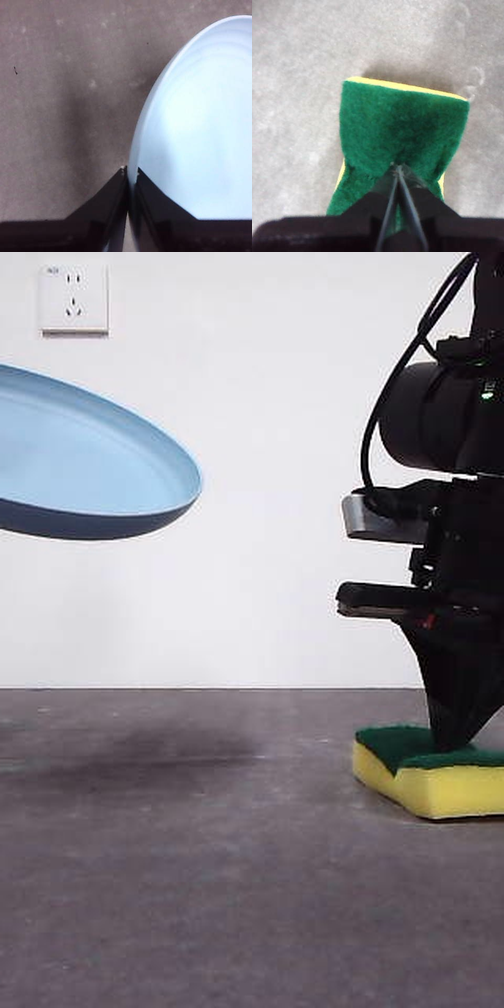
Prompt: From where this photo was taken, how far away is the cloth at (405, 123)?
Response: 13.1 centimeters.

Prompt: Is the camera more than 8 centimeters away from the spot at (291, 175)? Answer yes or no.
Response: Yes.

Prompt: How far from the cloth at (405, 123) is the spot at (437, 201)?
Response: 5.2 centimeters.

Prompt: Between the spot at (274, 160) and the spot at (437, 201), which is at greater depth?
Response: The spot at (274, 160).

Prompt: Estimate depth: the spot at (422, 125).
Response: 13.1 centimeters.

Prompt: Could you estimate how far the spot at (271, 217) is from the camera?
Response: 17.2 centimeters.

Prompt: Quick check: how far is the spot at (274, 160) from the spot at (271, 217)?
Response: 4.1 centimeters.

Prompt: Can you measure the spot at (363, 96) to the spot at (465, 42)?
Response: 7.4 centimeters.

